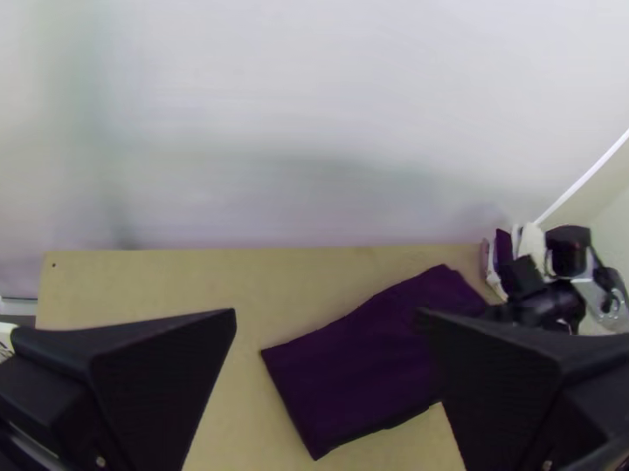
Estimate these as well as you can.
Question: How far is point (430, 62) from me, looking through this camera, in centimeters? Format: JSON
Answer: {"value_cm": 36.4}

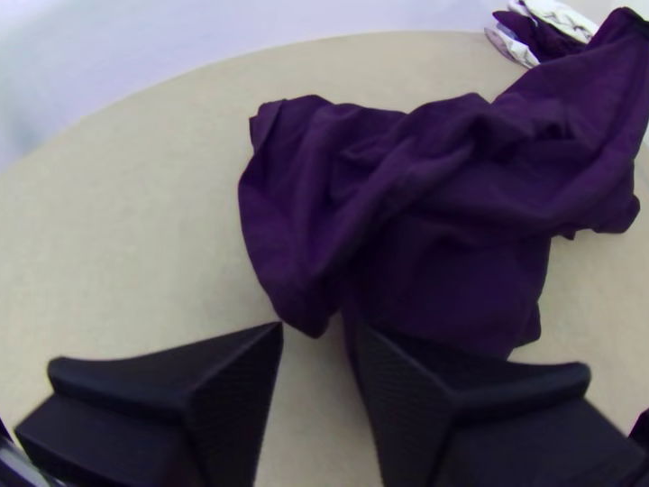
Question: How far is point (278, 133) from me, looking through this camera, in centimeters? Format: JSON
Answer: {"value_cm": 16.4}

